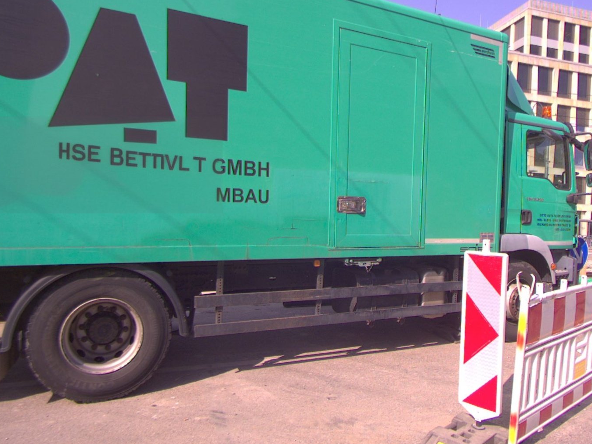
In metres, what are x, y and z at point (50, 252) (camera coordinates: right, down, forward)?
(-1.80, 0.22, 3.33)

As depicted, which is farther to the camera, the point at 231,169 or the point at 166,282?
the point at 166,282

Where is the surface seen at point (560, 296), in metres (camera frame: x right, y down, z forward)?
(3.70, 1.00, 5.75)

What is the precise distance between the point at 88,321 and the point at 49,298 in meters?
0.46

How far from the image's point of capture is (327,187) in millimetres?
4144

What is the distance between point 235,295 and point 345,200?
1.53 m

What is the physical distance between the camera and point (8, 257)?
324 cm

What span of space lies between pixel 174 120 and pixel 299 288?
1.88m

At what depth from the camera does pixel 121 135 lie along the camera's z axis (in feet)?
11.4

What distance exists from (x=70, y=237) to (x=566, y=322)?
3718 mm

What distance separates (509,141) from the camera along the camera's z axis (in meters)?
5.25

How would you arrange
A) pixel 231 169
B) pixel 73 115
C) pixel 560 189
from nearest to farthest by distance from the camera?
pixel 73 115
pixel 231 169
pixel 560 189

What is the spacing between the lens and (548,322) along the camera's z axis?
281 centimetres

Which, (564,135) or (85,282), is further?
(564,135)

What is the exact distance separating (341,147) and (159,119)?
5.37 ft

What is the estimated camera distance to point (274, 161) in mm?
3926

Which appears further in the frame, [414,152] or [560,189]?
[560,189]

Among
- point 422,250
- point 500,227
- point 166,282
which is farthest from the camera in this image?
point 500,227

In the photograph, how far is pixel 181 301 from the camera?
14.3 ft

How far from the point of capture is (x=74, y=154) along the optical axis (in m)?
3.39

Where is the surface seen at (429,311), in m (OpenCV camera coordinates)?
(0.92, 0.59, 2.90)

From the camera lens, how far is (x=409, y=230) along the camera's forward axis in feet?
14.8

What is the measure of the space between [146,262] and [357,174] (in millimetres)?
2091
